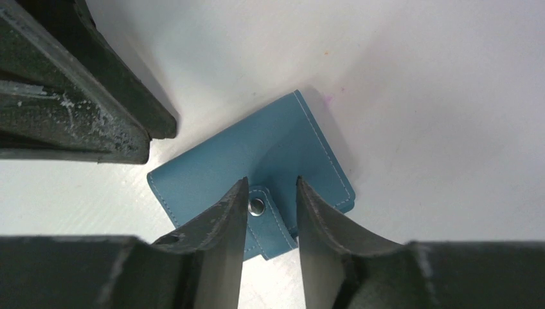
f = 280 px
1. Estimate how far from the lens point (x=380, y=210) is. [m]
0.170 metres.
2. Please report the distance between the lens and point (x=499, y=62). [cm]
15.6 centimetres.
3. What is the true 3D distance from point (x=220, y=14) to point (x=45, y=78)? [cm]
10.7 centimetres.
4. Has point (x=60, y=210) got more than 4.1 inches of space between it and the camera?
Yes.
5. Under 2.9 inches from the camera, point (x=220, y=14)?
No.
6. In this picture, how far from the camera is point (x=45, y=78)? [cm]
9.1 centimetres.
